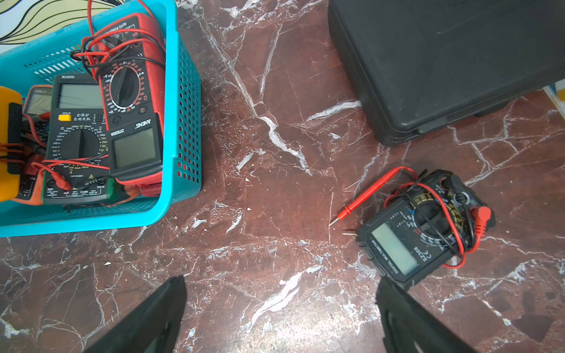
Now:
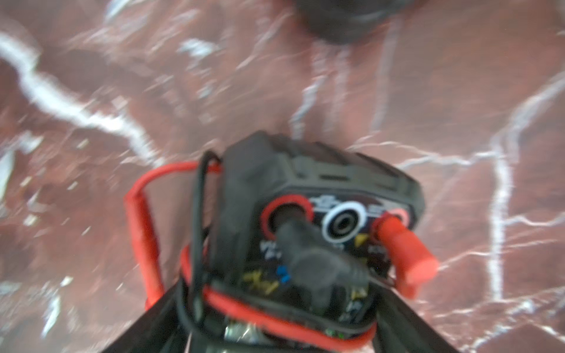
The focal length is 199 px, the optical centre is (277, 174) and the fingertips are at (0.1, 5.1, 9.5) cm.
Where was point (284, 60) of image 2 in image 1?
[365, 146]
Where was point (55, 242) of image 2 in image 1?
[252, 191]
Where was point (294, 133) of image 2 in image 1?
[365, 172]
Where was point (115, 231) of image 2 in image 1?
[279, 192]
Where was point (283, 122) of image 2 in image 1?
[361, 167]
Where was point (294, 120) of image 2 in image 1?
[366, 167]
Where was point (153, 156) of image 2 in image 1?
[305, 167]
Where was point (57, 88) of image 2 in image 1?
[279, 137]
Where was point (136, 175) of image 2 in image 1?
[297, 172]
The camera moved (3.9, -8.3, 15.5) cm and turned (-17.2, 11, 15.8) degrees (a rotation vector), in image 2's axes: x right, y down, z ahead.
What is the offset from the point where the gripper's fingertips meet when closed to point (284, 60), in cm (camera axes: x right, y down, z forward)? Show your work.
Match in image 1: (365, 146)
Lens distortion: small, but non-square pixels can throw off triangulation
Depth by eye ≈ 9.3 cm
Right of the camera ≈ 0.3 cm
Down from the camera ≈ -5.0 cm
Offset = (right, down, depth) - fingertips = (0.3, -5.0, 9.3) - (0.1, 5.1, 9.5) = (0.2, -10.1, -0.2) cm
Would closing now pinch that exact spot? no
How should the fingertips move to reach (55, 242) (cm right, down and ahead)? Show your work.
Match in image 1: (252, 191)
Lens distortion: small
Corrected for the turn = (252, 191) rotated by (17.2, -11, -15.8) degrees = (209, 143)
Parallax in x = 209 - 55 = 154 px
Pixels from centre = 209 - 277 = -68 px
Depth = (focal length * move right - pixels from centre * move ahead) / parallax = (199 * 3.9 - (-68) * 15.5) / 154 = (776.1 - (-1054)) / 154 = 1830.1 / 154 = 11.9 cm
Right of the camera ≈ -13.4 cm
Down from the camera ≈ 3.9 cm
Offset = (right, down, depth) - fingertips = (-13.4, 3.9, 11.9) - (0.1, 5.1, 9.5) = (-13.5, -1.2, 2.4) cm
Would closing now pinch that exact spot? no
